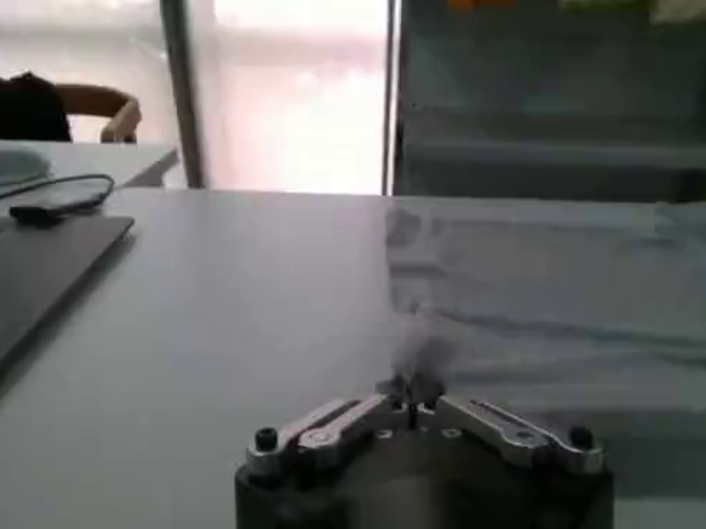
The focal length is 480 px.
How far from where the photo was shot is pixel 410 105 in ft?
4.533

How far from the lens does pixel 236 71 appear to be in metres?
1.589

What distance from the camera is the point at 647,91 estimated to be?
133.6cm

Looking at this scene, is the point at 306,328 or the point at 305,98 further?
the point at 305,98

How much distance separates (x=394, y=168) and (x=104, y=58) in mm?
1223

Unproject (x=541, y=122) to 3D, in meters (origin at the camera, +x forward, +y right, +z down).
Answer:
(1.261, 0.512, -0.385)

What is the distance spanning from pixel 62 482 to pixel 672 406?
0.957ft

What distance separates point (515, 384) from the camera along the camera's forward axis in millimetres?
247

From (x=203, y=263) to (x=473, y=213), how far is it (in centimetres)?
28.6

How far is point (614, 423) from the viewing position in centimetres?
22.0

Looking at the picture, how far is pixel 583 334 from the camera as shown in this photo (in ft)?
0.971

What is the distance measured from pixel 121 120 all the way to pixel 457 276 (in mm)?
1179

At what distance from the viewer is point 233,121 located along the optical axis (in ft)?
5.458

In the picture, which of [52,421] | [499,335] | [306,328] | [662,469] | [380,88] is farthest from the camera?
[380,88]

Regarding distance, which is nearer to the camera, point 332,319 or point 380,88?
point 332,319

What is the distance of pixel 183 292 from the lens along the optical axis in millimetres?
369

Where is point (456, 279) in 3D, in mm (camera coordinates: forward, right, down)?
(371, 82, 12)

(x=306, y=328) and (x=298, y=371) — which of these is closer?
(x=298, y=371)

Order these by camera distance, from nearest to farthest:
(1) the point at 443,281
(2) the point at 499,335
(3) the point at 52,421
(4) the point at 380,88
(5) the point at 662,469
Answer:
1. (5) the point at 662,469
2. (3) the point at 52,421
3. (2) the point at 499,335
4. (1) the point at 443,281
5. (4) the point at 380,88

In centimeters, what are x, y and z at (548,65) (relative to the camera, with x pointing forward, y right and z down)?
(132.0, 55.7, -56.7)

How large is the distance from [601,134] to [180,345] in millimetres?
1195

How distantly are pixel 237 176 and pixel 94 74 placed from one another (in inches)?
22.66

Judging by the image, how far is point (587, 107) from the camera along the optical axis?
1.368 m
